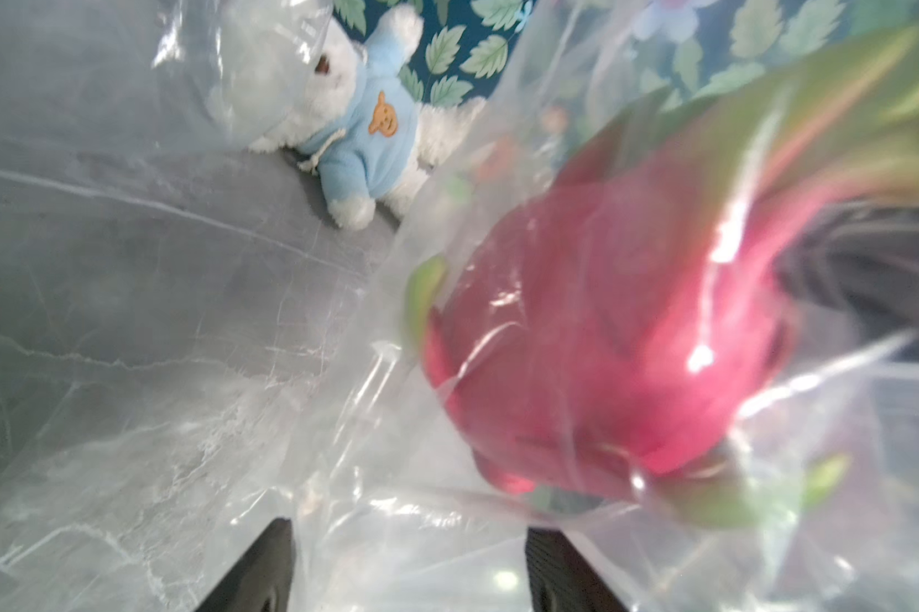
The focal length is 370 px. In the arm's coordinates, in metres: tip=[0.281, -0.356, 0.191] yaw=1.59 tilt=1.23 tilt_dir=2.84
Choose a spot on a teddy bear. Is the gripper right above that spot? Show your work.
Teddy bear: pixel (371, 139)
Where the gripper would land: (203, 579)
Gap right in the image ≈ 0.020 m
Gap up in the image ≈ 0.337 m
Image right, in the arm's axes = (cos(yaw), sin(yaw)) = (cos(1.59), sin(1.59)) = (-0.019, 1.000)
Image up, in the arm's axes = (-sin(yaw), cos(yaw)) = (-1.000, -0.019)
Move = gap right * image right + gap up * image up = 0.020 * (-0.019, 1.000) + 0.337 * (-1.000, -0.019) = (-0.337, 0.014) m
Target = tip + move = (0.281, -0.356) + (-0.337, 0.014) = (-0.056, -0.342) m
Length of the move = sqrt((-0.337)^2 + 0.014^2) = 0.337 m
Lined up (within 0.02 m)? 0.337 >= 0.02, so no
